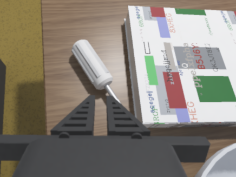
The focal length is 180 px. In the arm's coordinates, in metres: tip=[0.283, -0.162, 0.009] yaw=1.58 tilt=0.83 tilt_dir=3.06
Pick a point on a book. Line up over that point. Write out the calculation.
Book: at (201, 67)
Where the gripper would land if it went straight down: (94, 121)
Gap right in the picture ≈ 0.129 m
Gap up in the picture ≈ 0.065 m
Picture right, in the arm's axes = (cos(yaw), sin(yaw)) = (cos(1.58), sin(1.58)) = (-0.009, 1.000)
Picture up, in the arm's axes = (-sin(yaw), cos(yaw)) = (-1.000, -0.009)
Move = gap right × picture right + gap up × picture up = 0.129 × (-0.009, 1.000) + 0.065 × (-1.000, -0.009) = (-0.066, 0.128) m
Goal = tip + move = (0.283, -0.162) + (-0.066, 0.128) = (0.217, -0.034) m
Distance to move = √((-0.066)² + 0.128²) = 0.144 m
Lined up before moving (within 0.02 m)? 0.144 ≥ 0.02, so no
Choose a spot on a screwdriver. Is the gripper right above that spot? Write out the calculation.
Screwdriver: at (93, 66)
Where the gripper would land if it went straight down: (94, 121)
Gap right in the picture ≈ -0.004 m
Gap up in the picture ≈ 0.058 m
Picture right, in the arm's axes = (cos(yaw), sin(yaw)) = (cos(1.58), sin(1.58)) = (-0.009, 1.000)
Picture up, in the arm's axes = (-sin(yaw), cos(yaw)) = (-1.000, -0.009)
Move = gap right × picture right + gap up × picture up = -0.004 × (-0.009, 1.000) + 0.058 × (-1.000, -0.009) = (-0.058, -0.005) m
Goal = tip + move = (0.283, -0.162) + (-0.058, -0.005) = (0.225, -0.167) m
Distance to move = √((-0.058)² + (-0.005)²) = 0.058 m
Lined up (within 0.02 m)? 0.058 ≥ 0.02, so no
